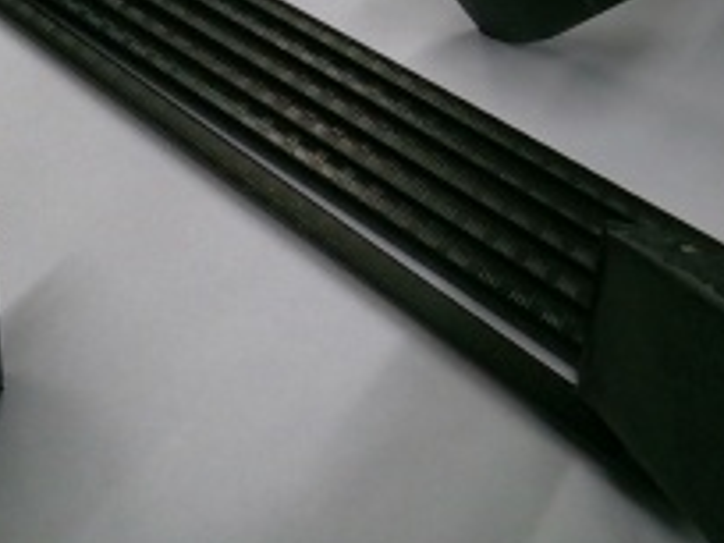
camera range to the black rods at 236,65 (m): 0.123
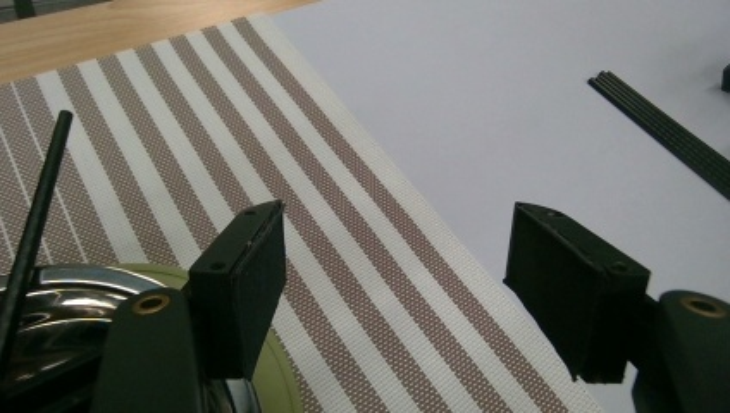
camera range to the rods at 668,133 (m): 0.265
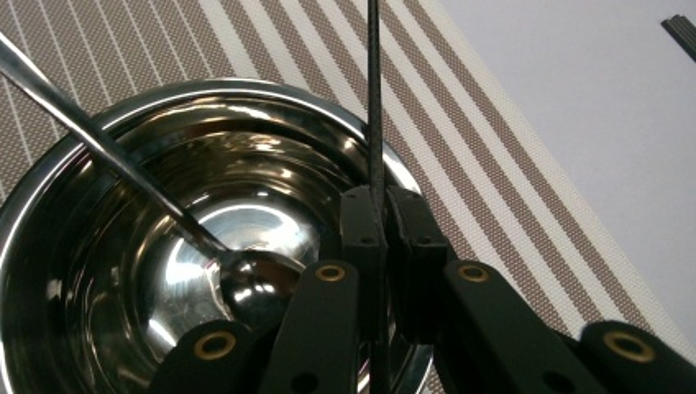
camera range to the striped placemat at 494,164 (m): 0.204
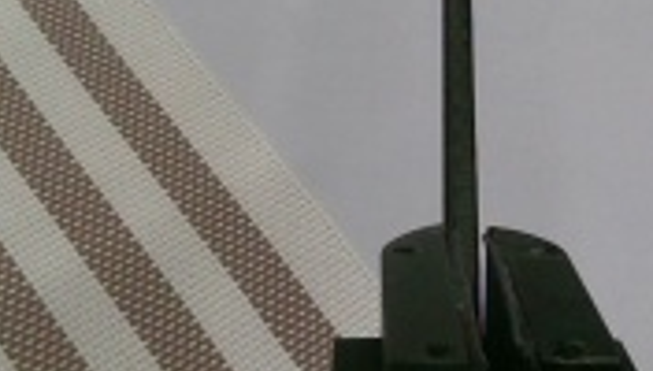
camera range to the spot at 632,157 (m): 0.198
